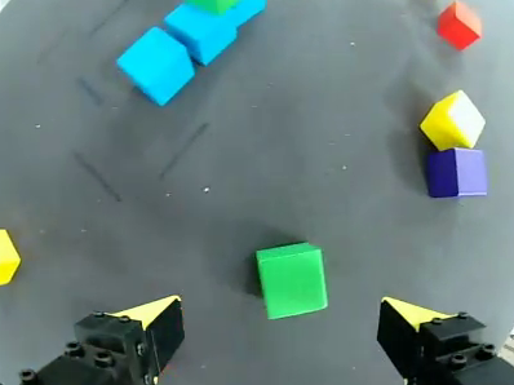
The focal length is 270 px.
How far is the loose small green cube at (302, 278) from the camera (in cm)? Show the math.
Physical span: about 3.0 cm
Edge pixels: (260, 286), (325, 274)
Span in the image = sqrt((325 - 260)^2 + (286 - 274)^2) = 66 px
Distance from the camera = focal length * physical span / span in the image = 270 * 3.0 / 66 = 12.3 cm
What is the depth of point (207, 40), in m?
0.130
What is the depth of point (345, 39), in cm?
16.3
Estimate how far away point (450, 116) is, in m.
0.137
